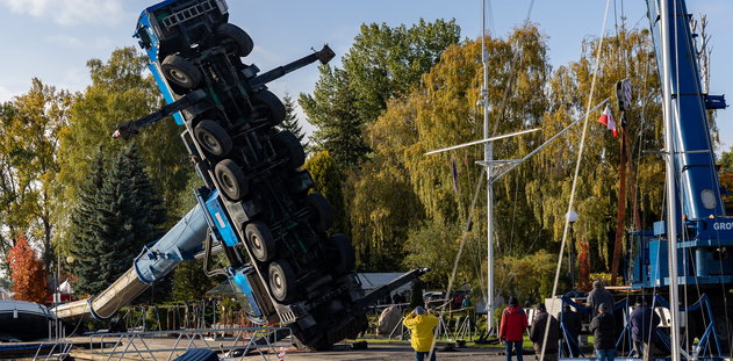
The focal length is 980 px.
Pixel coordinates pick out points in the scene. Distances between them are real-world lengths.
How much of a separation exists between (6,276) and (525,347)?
48861mm

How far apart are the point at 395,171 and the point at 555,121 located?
10.9m

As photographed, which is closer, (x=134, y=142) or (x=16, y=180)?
(x=134, y=142)

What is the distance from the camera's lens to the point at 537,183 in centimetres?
3924

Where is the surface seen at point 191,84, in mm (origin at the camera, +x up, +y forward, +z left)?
(2280, 22912, 4147)

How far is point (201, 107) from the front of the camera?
2334 centimetres

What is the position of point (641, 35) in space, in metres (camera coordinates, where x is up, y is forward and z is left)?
(5.51, 37.34, -10.43)

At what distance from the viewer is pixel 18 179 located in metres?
61.9

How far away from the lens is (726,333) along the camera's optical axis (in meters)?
22.6

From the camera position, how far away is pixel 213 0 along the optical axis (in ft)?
77.9

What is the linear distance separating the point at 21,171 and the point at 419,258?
32.0m

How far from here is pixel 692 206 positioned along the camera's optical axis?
2251cm

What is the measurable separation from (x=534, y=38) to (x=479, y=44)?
289cm

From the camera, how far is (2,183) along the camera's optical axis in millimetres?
61634

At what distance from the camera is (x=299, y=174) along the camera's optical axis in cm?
2427

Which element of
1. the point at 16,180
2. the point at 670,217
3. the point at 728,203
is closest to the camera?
the point at 670,217

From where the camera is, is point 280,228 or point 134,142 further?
point 134,142

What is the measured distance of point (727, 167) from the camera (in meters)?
66.2

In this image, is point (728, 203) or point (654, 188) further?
point (654, 188)

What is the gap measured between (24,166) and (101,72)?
8088 millimetres

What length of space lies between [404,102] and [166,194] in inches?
595

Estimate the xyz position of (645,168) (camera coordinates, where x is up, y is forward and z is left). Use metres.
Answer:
(0.44, 36.87, -10.42)

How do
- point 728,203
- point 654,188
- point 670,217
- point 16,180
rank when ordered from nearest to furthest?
point 670,217
point 728,203
point 654,188
point 16,180
